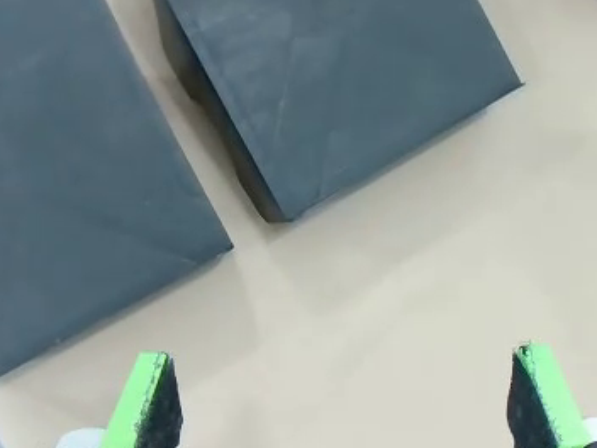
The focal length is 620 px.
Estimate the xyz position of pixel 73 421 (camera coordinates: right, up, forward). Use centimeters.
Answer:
(-17.0, -15.0, 42.5)

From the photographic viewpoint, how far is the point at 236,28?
15.63 inches

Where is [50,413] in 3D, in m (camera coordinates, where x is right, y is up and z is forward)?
(-0.189, -0.144, 0.425)

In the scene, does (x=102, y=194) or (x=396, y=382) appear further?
(x=396, y=382)

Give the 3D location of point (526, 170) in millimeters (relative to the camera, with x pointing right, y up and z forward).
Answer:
(193, 44, 493)

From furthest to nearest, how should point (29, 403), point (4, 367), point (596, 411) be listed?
point (596, 411), point (29, 403), point (4, 367)

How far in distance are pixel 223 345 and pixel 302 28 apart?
0.772 ft

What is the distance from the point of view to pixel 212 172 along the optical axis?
47.0cm

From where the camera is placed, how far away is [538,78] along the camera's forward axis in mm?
511

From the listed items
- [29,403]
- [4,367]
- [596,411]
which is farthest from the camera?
[596,411]

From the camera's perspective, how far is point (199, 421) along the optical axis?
43.4 centimetres

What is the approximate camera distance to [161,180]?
15.33 inches

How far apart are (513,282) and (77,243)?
33.2 cm

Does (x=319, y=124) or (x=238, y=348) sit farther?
(x=238, y=348)

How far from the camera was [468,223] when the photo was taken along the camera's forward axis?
480mm

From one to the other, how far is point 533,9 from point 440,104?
19.2 cm

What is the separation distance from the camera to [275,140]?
406 millimetres

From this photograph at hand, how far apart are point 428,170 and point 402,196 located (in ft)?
0.102

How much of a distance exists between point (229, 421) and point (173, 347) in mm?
69

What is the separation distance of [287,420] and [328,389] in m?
0.038

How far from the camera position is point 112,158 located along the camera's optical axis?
0.382 m

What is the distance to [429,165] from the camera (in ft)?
1.594

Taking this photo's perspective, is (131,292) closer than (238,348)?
Yes
